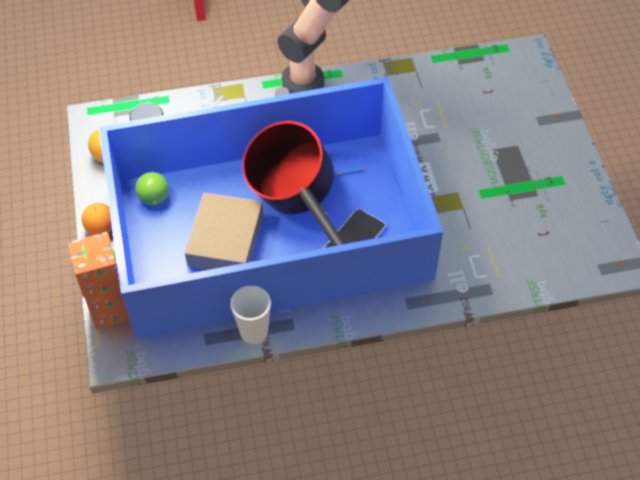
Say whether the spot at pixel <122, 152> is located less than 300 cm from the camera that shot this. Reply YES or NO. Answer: YES.
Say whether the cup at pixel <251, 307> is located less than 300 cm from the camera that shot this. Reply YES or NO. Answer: YES.
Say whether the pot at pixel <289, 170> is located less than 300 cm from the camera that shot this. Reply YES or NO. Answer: YES.
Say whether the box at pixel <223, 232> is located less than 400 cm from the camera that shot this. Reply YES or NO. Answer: YES.
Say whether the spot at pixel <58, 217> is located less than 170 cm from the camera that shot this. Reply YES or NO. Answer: NO.
